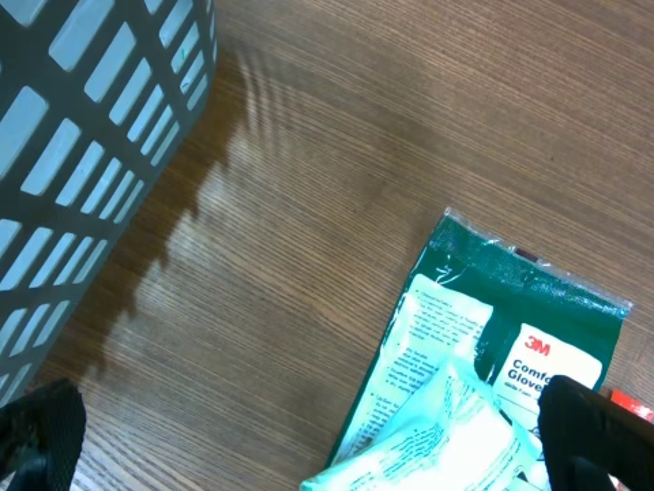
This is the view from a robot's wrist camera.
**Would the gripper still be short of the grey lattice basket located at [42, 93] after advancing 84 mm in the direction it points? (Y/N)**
N

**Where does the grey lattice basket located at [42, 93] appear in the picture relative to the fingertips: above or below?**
above

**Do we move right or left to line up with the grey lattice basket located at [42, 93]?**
left

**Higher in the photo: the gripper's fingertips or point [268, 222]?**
point [268, 222]

